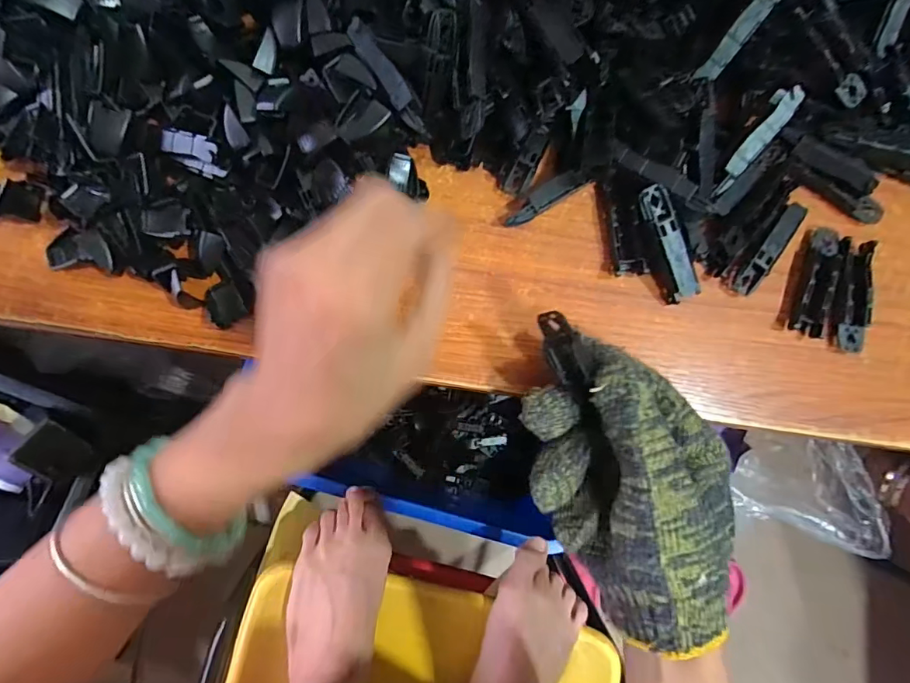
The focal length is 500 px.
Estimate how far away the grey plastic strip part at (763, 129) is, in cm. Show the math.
Edge pixels: (802, 88), (729, 174)
True size ≈ 6.1 cm
Size in pixels = √((802 - 729)² + (174 - 88)²) = 113 px
Distance from the camera = focal length · true size / size in pixels = 500 · 6.1 / 113 = 27.0 cm
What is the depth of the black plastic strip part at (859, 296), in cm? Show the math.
Edge pixels: (871, 240), (848, 352)
True size ≈ 6.6 cm
Size in pixels = √((871 - 848)² + (352 - 240)²) = 114 px
Distance from the camera = focal length · true size / size in pixels = 500 · 6.6 / 114 = 28.9 cm
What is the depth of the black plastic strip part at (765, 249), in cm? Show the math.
Edge pixels: (801, 205), (738, 294)
True size ≈ 6.2 cm
Size in pixels = √((801 - 738)² + (294 - 205)²) = 109 px
Distance from the camera = focal length · true size / size in pixels = 500 · 6.2 / 109 = 28.4 cm
